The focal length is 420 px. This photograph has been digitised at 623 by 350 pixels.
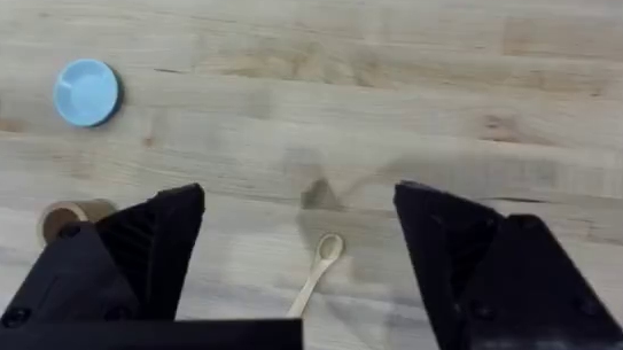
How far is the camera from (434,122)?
44.8 cm

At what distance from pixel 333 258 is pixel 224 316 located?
5.38 inches

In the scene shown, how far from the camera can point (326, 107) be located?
45.9 centimetres

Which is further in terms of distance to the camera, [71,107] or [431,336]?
[71,107]

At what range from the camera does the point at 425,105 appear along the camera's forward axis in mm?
450

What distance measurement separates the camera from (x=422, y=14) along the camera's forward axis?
0.453m

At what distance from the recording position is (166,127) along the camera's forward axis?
47.5 cm

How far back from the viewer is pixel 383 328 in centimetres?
44.6

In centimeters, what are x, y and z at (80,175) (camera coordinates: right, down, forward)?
(-27.1, 0.0, 48.3)

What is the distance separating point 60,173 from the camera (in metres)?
0.485

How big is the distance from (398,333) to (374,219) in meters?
0.120

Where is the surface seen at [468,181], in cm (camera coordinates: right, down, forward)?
(16.3, 0.7, 44.3)

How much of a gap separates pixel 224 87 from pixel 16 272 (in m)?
0.330

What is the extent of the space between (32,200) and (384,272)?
416 mm

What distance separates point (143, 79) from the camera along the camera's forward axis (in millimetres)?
480

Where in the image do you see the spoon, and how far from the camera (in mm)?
(317, 267), 452 mm

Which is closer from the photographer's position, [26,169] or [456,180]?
[456,180]
